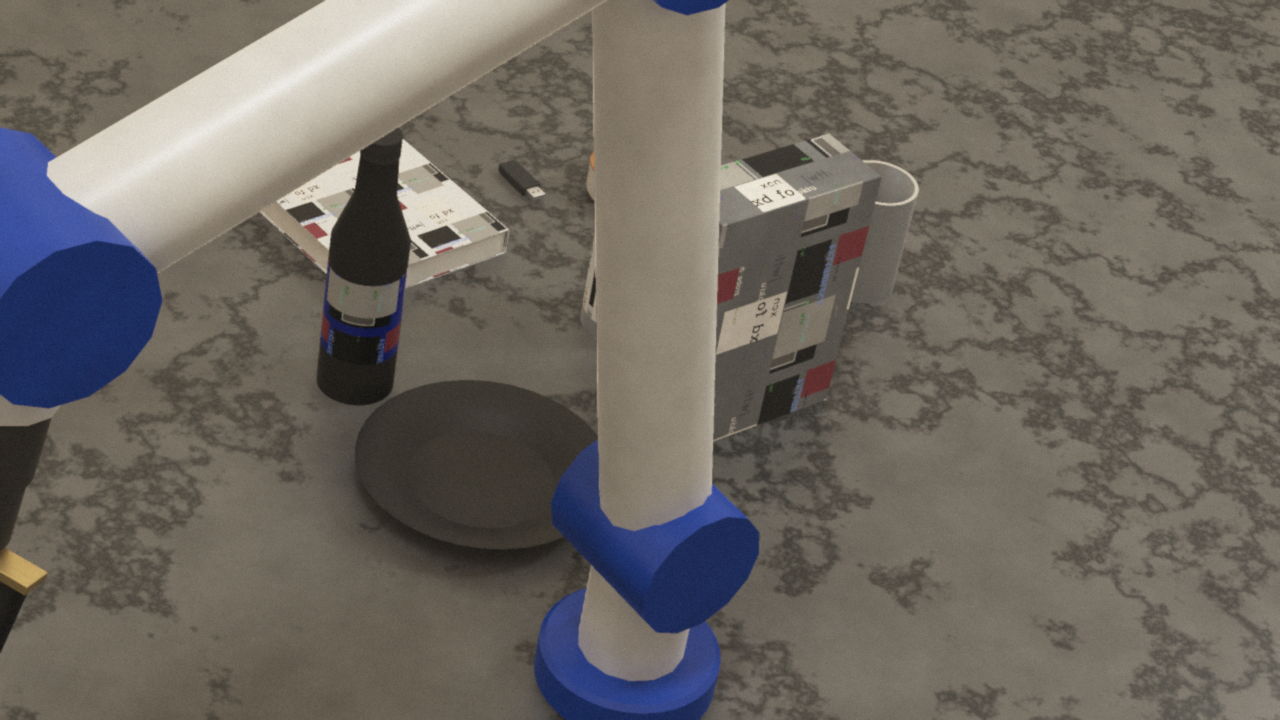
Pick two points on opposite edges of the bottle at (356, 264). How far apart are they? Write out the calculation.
Physical size ≈ 5.9 cm
Endpoints: (328, 261), (407, 270)
Size in the image = √((407 − 328)² + (270 − 261)²) = 80 px
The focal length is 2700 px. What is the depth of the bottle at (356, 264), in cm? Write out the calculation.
Distance = focal length × physical size ÷ size in the image = 2700 × 5.9 ÷ 80 = 199.1 cm
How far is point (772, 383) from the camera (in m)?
2.112
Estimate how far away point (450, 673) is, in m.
1.866
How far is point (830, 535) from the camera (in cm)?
204.3
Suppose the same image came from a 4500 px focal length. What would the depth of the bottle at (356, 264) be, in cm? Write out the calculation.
Distance = focal length × physical size ÷ size in the image = 4500 × 5.9 ÷ 80 = 331.9 cm
